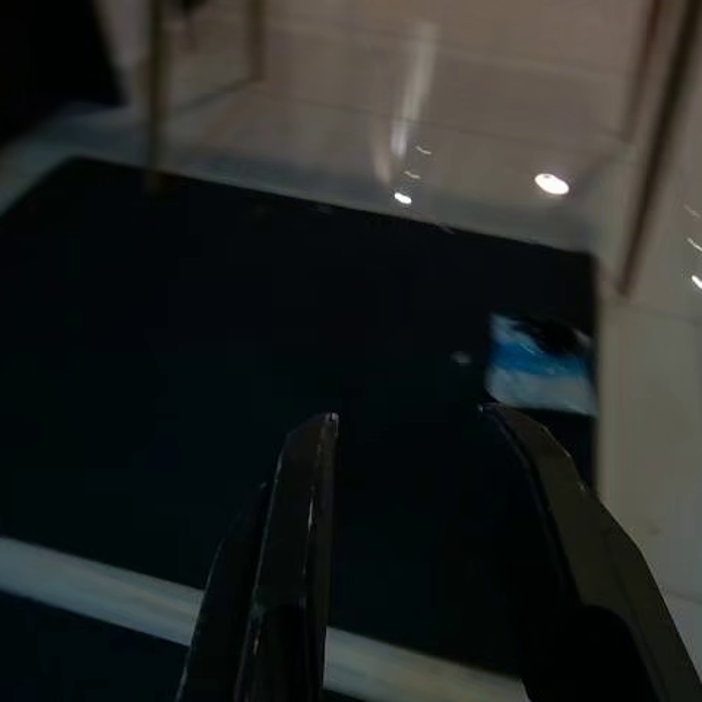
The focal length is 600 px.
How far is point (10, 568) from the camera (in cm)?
74.7
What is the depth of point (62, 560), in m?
0.751
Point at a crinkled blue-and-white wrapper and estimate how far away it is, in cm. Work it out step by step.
Pixel: (540, 367)
Opposite edges: (488, 359), (594, 372)
Size in the image = √((594 − 488)² + (372 − 359)²) = 107 px
Physical size ≈ 17.4 cm
Depth = focal length × physical size ÷ size in the image = 600 × 17.4 ÷ 107 = 97.6 cm
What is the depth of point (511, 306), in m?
1.059
